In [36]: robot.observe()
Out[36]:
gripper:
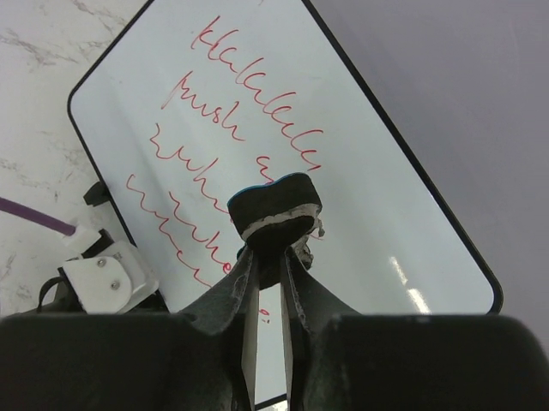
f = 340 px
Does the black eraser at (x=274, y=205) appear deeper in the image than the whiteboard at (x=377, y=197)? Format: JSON {"result": false}
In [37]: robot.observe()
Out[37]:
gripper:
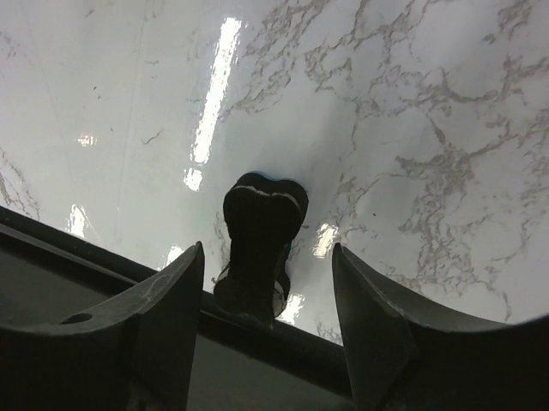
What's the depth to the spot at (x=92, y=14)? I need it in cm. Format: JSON {"result_cm": 15.3}
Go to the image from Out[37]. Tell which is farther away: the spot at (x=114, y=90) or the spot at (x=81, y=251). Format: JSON {"result": "spot at (x=81, y=251)"}
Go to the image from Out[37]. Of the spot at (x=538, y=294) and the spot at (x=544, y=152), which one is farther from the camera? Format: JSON {"result": "spot at (x=538, y=294)"}
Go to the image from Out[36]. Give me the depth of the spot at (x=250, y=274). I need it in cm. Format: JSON {"result_cm": 10.8}
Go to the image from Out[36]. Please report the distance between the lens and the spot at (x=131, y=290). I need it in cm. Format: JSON {"result_cm": 22.6}
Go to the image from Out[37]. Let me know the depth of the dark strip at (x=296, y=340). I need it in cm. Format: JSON {"result_cm": 20.3}
